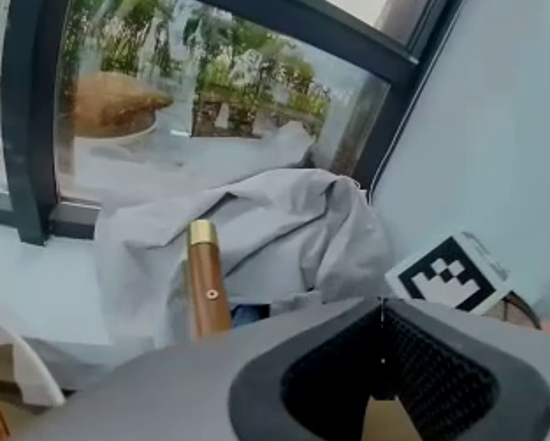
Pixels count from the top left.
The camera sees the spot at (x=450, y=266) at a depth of 15 cm.
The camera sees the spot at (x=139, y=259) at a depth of 64 cm.
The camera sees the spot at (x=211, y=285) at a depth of 22 cm.
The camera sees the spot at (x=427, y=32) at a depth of 51 cm.
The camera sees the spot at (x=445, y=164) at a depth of 55 cm.
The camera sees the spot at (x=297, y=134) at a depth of 93 cm.
